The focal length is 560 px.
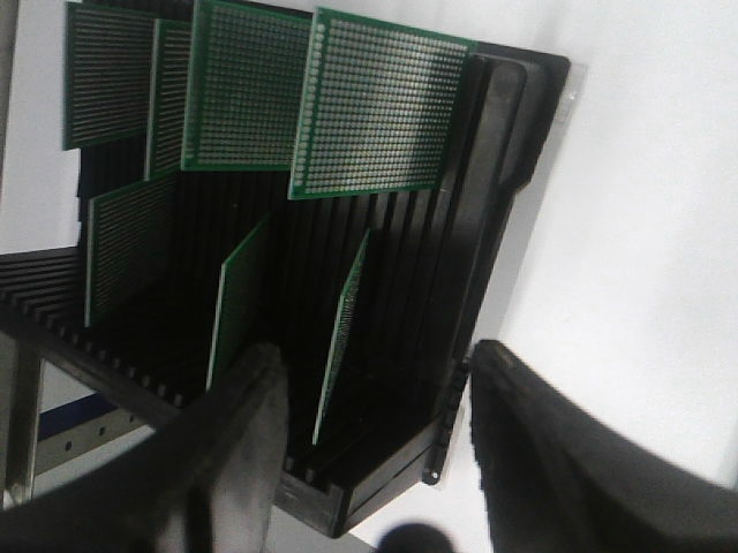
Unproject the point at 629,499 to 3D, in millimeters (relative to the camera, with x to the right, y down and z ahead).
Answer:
(29, 27, 63)

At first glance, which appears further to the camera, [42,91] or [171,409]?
[42,91]

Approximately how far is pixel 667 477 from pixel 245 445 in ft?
0.197

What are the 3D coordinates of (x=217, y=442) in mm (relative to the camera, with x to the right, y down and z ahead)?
(-22, 27, 80)

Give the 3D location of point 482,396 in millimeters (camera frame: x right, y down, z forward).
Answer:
(21, 28, 108)

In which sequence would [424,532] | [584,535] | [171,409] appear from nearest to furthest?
1. [584,535]
2. [171,409]
3. [424,532]

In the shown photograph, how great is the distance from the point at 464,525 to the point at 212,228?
19.9 centimetres

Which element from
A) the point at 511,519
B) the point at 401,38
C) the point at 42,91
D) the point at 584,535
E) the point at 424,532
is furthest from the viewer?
the point at 42,91

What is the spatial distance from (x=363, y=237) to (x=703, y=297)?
0.138 m

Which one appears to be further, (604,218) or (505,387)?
(604,218)

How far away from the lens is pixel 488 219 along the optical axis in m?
0.230

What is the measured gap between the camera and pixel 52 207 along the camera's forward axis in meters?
0.404

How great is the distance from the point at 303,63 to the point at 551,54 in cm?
10.3

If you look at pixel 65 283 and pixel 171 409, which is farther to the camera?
pixel 65 283

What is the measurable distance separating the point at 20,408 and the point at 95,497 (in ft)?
1.831

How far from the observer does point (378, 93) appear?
195mm

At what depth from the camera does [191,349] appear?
26.2 cm

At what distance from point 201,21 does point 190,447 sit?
0.158 metres

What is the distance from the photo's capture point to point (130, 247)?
0.279 meters

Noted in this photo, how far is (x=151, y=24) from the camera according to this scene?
284 mm

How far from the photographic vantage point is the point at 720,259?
21.9cm

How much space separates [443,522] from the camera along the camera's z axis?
0.941 feet

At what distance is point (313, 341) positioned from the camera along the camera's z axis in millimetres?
286
